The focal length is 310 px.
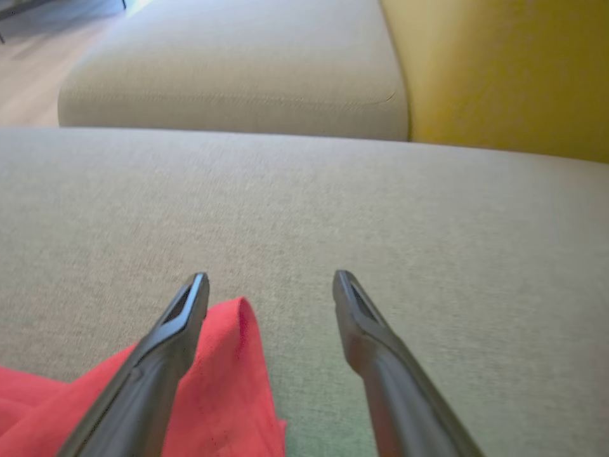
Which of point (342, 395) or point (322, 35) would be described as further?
point (322, 35)

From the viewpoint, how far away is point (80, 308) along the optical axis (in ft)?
0.544

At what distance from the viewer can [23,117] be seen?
906 mm

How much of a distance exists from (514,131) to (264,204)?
0.973ft

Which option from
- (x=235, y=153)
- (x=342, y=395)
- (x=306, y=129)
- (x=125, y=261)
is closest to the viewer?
(x=342, y=395)

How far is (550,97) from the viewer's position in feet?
1.069

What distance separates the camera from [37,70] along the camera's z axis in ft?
3.620

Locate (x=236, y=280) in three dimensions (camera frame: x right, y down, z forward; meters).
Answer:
(-0.041, 0.032, 0.189)

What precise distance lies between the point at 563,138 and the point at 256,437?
407 millimetres

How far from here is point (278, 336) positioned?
16.9 cm

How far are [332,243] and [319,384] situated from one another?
0.090 metres

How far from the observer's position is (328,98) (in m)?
0.433

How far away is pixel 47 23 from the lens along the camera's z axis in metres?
1.424

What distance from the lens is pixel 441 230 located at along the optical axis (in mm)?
233

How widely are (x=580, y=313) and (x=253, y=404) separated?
196 mm

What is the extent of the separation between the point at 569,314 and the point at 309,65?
41.2 centimetres

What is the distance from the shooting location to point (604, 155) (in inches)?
13.97

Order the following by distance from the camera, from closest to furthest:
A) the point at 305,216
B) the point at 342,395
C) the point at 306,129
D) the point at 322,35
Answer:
the point at 342,395 → the point at 305,216 → the point at 306,129 → the point at 322,35

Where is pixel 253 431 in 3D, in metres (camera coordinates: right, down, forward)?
(-0.022, 0.088, 0.134)

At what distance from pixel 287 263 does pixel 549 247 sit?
7.15 inches

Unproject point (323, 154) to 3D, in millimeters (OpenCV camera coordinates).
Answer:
(16, -66, 285)

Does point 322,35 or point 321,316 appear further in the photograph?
point 322,35

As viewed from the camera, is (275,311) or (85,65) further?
(85,65)
